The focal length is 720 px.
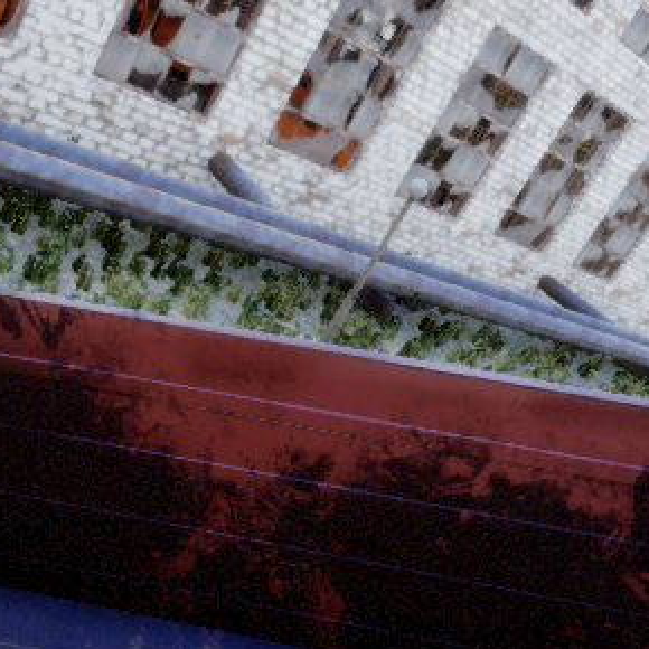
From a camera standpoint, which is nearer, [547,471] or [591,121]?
[547,471]

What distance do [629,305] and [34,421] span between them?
29127 millimetres

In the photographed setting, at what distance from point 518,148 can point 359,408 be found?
19.6 m

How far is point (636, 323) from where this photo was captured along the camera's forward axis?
3008cm

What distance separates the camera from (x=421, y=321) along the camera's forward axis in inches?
652

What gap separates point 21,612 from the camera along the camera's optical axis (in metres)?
3.16

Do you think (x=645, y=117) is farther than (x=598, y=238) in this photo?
No

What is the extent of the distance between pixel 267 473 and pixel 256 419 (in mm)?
241

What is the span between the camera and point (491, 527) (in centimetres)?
306

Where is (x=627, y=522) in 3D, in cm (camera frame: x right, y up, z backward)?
(115, -73, -303)

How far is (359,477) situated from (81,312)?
1.28 m

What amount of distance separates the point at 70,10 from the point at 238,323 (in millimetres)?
6953

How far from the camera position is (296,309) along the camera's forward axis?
1376 cm

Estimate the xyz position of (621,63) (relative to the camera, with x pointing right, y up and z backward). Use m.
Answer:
(8.65, 7.73, -20.92)

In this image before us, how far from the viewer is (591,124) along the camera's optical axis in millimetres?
29762

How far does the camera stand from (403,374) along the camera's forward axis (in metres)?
2.82

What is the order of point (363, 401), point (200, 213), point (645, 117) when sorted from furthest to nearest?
1. point (645, 117)
2. point (200, 213)
3. point (363, 401)

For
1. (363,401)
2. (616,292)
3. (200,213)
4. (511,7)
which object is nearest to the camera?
(363,401)

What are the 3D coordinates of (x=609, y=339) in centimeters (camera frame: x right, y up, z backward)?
(770, -22, -2061)

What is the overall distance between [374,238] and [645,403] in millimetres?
17538

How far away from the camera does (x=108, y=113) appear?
14187mm

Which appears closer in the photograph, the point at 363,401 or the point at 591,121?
the point at 363,401

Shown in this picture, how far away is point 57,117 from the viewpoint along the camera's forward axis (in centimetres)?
1371
